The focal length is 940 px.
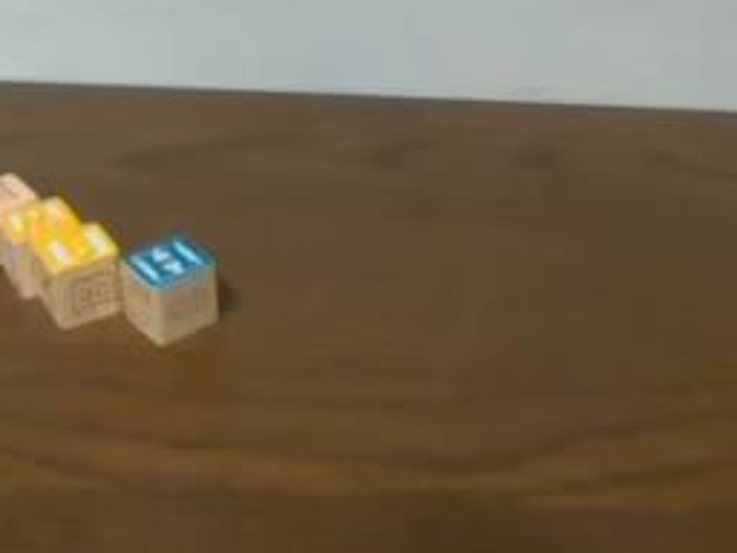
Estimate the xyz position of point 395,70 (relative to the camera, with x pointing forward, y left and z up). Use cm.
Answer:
(59.1, -1.8, 13.2)

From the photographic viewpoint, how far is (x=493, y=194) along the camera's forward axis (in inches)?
19.88

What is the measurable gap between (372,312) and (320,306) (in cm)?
2.3

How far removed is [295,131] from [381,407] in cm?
24.6

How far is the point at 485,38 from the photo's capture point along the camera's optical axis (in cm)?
57.9

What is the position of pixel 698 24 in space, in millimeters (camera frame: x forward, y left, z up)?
(571, -205, 157)

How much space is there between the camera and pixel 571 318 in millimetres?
415

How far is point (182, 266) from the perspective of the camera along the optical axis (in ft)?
1.249

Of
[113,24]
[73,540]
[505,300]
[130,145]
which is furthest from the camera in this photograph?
[113,24]

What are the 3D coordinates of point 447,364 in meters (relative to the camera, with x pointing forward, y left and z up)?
(0.385, -0.032, -0.035)

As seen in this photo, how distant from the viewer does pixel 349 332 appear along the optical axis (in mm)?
400

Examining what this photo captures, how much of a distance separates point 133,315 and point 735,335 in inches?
10.22

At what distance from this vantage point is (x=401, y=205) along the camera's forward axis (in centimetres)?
49.2

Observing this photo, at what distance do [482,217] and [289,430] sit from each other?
18.3 cm

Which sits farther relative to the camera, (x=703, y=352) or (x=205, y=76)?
(x=205, y=76)

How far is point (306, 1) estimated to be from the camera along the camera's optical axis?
0.567m

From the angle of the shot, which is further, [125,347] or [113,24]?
[113,24]

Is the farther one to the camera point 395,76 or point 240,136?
point 395,76

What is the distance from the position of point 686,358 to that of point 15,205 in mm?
299

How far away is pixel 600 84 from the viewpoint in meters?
0.594

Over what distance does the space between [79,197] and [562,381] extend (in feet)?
0.868

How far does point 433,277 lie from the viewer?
0.436 m

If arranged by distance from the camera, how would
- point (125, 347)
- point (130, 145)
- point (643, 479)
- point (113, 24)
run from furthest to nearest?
point (113, 24)
point (130, 145)
point (125, 347)
point (643, 479)
